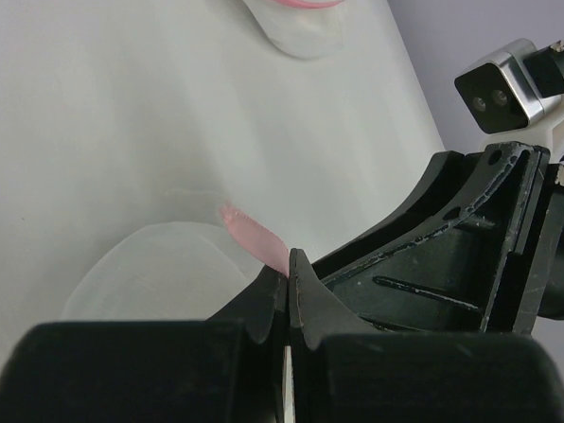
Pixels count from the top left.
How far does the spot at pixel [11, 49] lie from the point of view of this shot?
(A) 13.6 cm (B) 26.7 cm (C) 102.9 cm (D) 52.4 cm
B
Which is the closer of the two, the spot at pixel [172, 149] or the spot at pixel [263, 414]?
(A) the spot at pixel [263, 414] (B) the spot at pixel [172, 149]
A
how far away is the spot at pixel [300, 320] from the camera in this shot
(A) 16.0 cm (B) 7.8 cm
B
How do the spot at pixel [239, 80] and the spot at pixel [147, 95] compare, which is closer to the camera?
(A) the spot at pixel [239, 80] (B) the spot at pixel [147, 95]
B
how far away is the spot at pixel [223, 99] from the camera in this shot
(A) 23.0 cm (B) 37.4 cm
B
